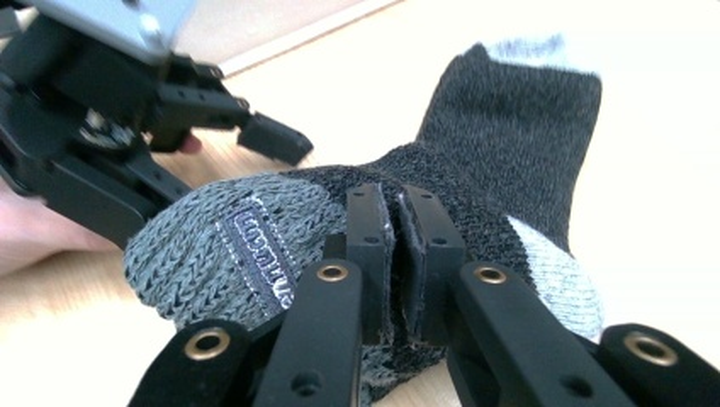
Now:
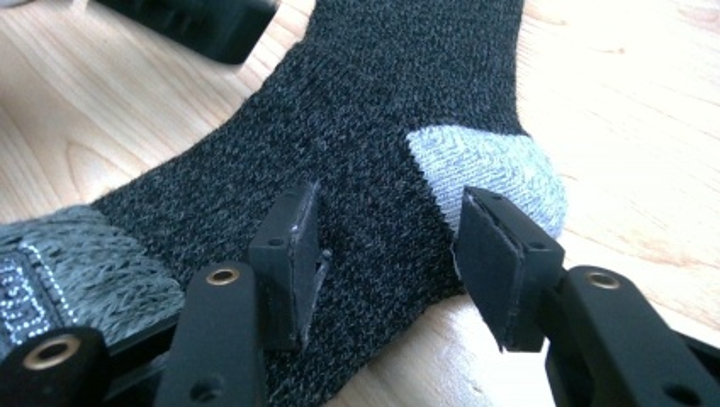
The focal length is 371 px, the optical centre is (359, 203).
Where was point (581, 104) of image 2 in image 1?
[594, 194]
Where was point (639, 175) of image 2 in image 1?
[633, 258]
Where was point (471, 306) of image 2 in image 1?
hidden
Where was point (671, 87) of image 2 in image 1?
[671, 185]
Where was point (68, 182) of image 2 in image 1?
hidden
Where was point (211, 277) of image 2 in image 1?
on the gripper
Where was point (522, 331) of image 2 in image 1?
on the gripper
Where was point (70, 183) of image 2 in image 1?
hidden
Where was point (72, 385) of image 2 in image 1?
on the gripper
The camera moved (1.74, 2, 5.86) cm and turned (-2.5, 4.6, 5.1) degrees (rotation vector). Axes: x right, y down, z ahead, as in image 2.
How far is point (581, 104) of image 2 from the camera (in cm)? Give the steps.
Match in image 1: (594, 194)
Lens distortion: small
Without the rotation = (594, 194) rotated by (2.5, -4.6, -5.1) degrees = (553, 160)
Disparity in y = 160 − 104 = 56 px
Pixels from centre = 160 − 203 = -43 px
Depth = (focal length × move down − pixels from centre × move ahead) ÷ disparity = (371 × 2 − (-43) × 5.86) ÷ 56 = (742 − (-251.98)) ÷ 56 = 993.98 ÷ 56 = 17.7 cm
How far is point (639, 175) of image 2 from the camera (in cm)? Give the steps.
Match in image 1: (633, 258)
Lens distortion: small
Without the rotation = (633, 258) rotated by (2.5, -4.6, -5.1) degrees = (591, 217)
Disparity in x = 591 − 639 = -48 px
Pixels from centre = 591 − 359 = 232 px
Depth = (focal length × move right − pixels from centre × move ahead) ÷ disparity = (371 × 1.74 − 232 × 5.86) ÷ (-48) = (645.54 − 1359.52) ÷ (-48) = -713.98 ÷ (-48) = 14.9 cm
